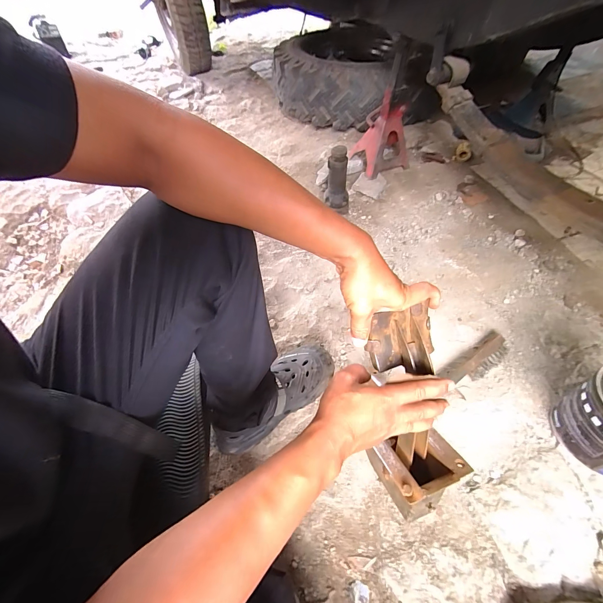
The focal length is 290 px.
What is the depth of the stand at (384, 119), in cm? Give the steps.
Edge pixels: (398, 38), (395, 168)
Physical size ~ 42.2 cm
Apparent size = sqrt((398 - 395)**2 + (168 - 38)**2) = 130 px
Depth = focal length * physical size / apparent size = 290 * 42.2 / 130 = 94.1 cm
